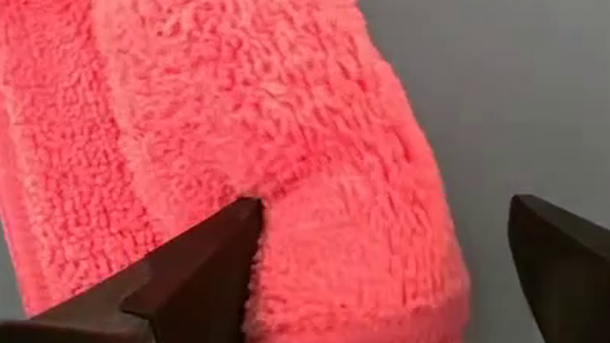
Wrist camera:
Query: Which one's further back, the point at 188,340 or the point at 356,180?
(A) the point at 188,340
(B) the point at 356,180
Result: (B) the point at 356,180
Query: Distance from the point at 378,196 to the thick hump at 259,83?
(A) 0.016 m
(B) 0.033 m
(C) 0.069 m
(D) 0.143 m
Result: (B) 0.033 m
Query: Find the distance between the thick hump at 259,83 and the camera.
(A) 0.102 m
(B) 0.437 m
(C) 0.211 m
Result: (A) 0.102 m
Query: Which is farther away in this picture, the point at 19,325 or the point at 301,317?
(A) the point at 301,317
(B) the point at 19,325
Result: (A) the point at 301,317
